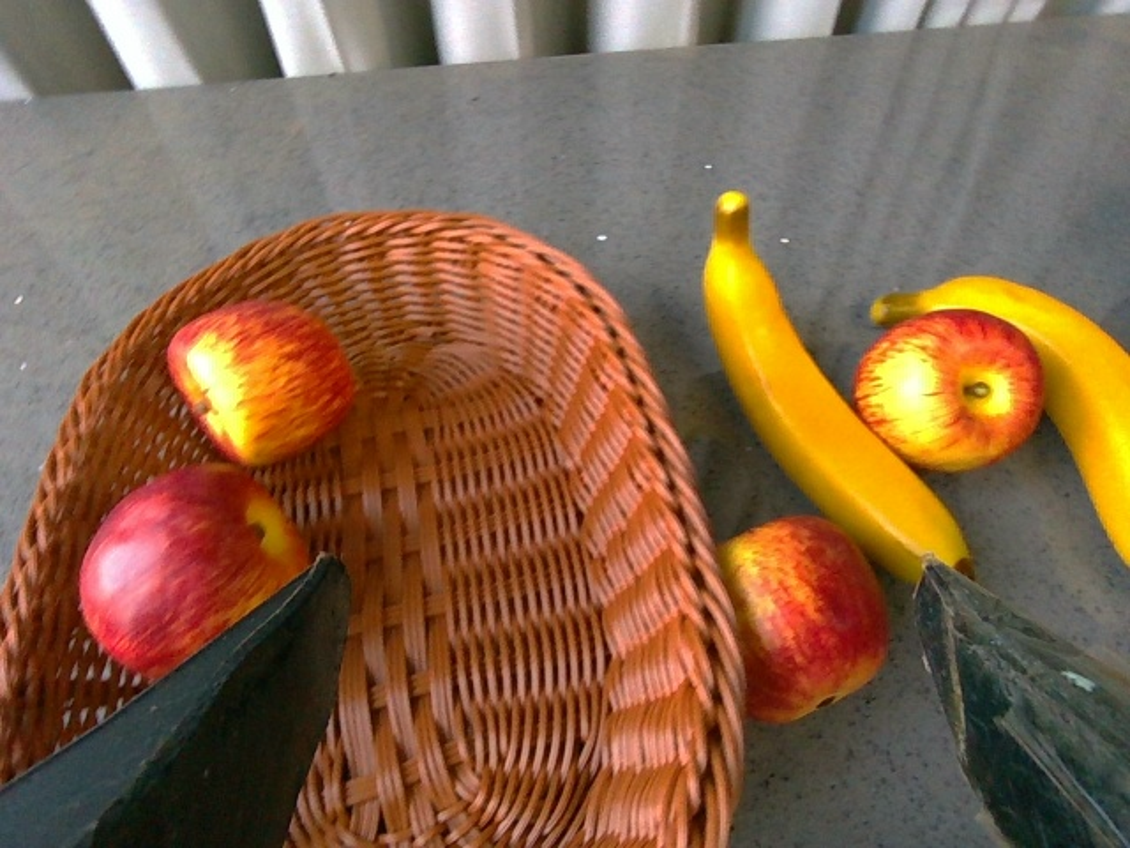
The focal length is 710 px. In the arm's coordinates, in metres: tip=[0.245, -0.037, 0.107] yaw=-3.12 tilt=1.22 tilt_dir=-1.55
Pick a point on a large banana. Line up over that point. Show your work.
Large banana: at (806, 424)
Going straight down, the gripper lands at: (577, 831)
Error right in the image ≈ 0.101 m
Error up in the image ≈ 0.156 m
Image right, in the arm's axes = (cos(yaw), sin(yaw)) = (cos(-3.12), sin(-3.12)) = (-1.000, -0.022)
Image up, in the arm's axes = (-sin(yaw), cos(yaw)) = (0.022, -1.000)
Move = error right · image right + error up · image up = 0.101 · (-1.000, -0.022) + 0.156 · (0.022, -1.000) = (-0.098, -0.158) m
Target = tip + move = (0.245, -0.037) + (-0.098, -0.158) = (0.147, -0.195) m
Distance to move = √((-0.098)² + (-0.158)²) = 0.186 m
Lined up before the move (within 0.02 m)? 0.186 ≥ 0.02, so no
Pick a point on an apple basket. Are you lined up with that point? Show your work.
Apple basket: at (539, 689)
Going straight down, the gripper lands at: (577, 831)
Error right in the image ≈ -0.014 m
Error up in the image ≈ 0.046 m
Image right, in the arm's axes = (cos(yaw), sin(yaw)) = (cos(-3.12), sin(-3.12)) = (-1.000, -0.022)
Image up, in the arm's axes = (-sin(yaw), cos(yaw)) = (0.022, -1.000)
Move = error right · image right + error up · image up = -0.014 · (-1.000, -0.022) + 0.046 · (0.022, -1.000) = (0.015, -0.046) m
Target = tip + move = (0.245, -0.037) + (0.015, -0.046) = (0.260, -0.083) m
Distance to move = √(0.015² + (-0.046)²) = 0.048 m
Lined up (within 0.02 m)? 0.048 ≥ 0.02, so no
